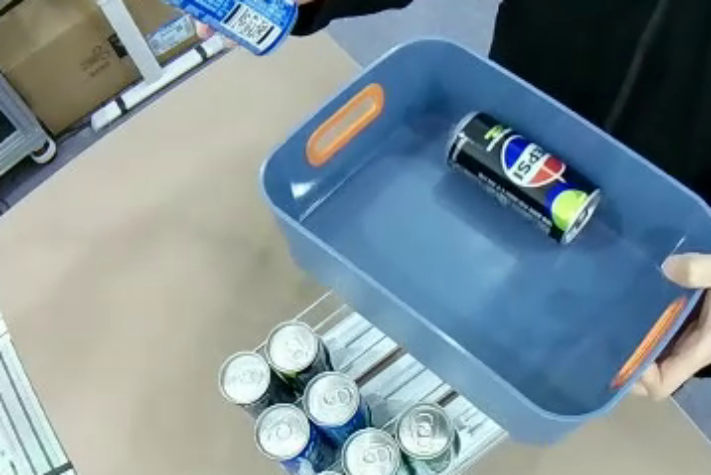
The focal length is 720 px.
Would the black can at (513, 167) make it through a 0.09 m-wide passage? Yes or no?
yes
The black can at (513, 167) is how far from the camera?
Roughly 0.527 m from the viewpoint.
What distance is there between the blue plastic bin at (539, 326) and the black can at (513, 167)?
About 0.122 m apart.
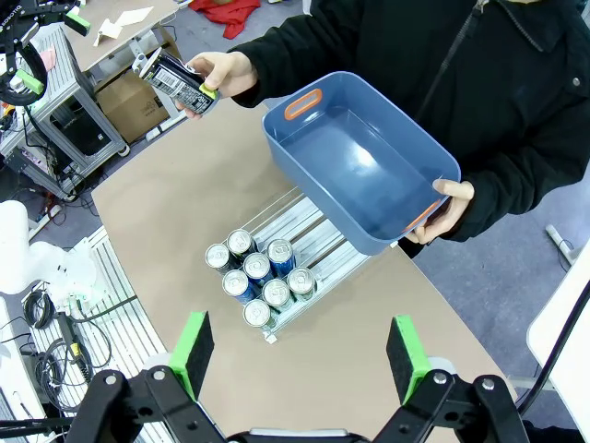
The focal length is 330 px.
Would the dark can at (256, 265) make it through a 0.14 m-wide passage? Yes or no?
yes
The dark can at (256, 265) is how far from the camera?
Roughly 0.637 m from the viewpoint.
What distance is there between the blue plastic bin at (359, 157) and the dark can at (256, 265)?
About 0.281 m apart.
